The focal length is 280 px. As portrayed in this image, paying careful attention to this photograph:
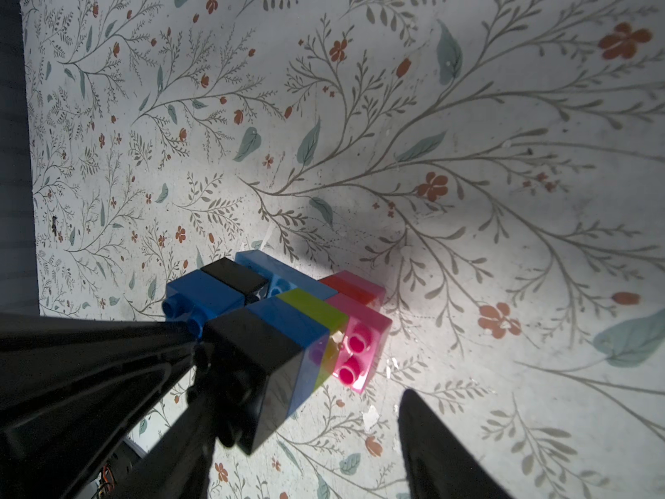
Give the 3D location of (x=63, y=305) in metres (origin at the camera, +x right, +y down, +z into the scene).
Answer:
(-0.455, 0.089, 0.440)

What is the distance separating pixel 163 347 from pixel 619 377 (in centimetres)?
19.8

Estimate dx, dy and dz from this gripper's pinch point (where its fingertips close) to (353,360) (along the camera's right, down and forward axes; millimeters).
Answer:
(15, 0, 37)

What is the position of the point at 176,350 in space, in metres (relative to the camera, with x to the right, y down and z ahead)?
(-0.062, 0.037, 0.106)

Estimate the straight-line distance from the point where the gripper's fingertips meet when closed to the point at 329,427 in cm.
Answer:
13.9

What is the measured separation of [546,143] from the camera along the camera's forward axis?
0.464ft

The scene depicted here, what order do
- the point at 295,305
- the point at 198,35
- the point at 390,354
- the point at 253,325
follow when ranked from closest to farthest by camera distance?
the point at 253,325
the point at 295,305
the point at 390,354
the point at 198,35

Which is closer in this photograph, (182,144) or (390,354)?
(390,354)

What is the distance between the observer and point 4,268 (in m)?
0.474

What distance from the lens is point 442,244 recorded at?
0.545ft

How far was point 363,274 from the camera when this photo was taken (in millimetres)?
190

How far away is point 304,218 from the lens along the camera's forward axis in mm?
208

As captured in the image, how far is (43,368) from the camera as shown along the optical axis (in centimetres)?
7.2

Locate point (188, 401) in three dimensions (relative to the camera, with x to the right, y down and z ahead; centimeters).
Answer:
(-5.0, 4.8, 9.3)

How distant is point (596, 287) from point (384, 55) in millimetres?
160

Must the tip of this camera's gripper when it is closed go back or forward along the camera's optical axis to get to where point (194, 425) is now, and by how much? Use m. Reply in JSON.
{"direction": "back", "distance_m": 0.021}

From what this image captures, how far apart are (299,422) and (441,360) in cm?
12.6

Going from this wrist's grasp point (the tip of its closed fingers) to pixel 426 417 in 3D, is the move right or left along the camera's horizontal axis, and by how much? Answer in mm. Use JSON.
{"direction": "right", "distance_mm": 32}

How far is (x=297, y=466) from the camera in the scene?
23.0 cm

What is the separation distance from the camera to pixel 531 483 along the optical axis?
15.7 centimetres

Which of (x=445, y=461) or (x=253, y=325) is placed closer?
(x=445, y=461)

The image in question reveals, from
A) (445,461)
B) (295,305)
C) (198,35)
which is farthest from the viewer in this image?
(198,35)

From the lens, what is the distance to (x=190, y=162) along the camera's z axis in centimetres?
26.2

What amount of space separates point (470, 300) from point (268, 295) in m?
0.113

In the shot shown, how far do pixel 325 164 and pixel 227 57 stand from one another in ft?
0.438

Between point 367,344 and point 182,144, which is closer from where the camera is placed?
point 367,344
